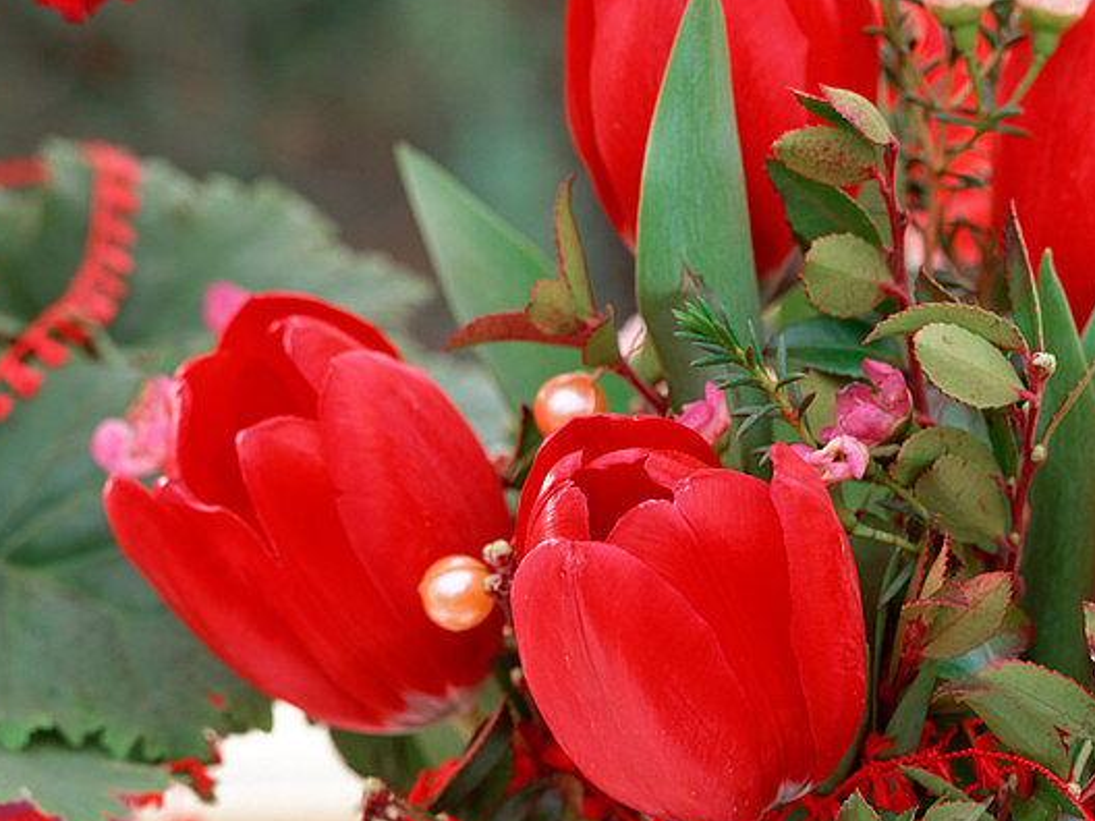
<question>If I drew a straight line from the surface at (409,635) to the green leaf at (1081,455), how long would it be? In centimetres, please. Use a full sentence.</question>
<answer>The actual distance between the surface at (409,635) and the green leaf at (1081,455) is close to 9.9 cm.</answer>
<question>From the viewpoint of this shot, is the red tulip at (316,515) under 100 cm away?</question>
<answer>Yes.</answer>
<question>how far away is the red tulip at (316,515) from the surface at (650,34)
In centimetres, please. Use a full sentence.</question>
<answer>Going straight from the surface at (650,34) to the red tulip at (316,515) covers 8.4 cm.</answer>
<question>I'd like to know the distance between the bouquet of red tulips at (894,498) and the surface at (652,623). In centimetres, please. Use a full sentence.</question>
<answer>The 3D distance between the bouquet of red tulips at (894,498) and the surface at (652,623) comes to 5.4 cm.</answer>
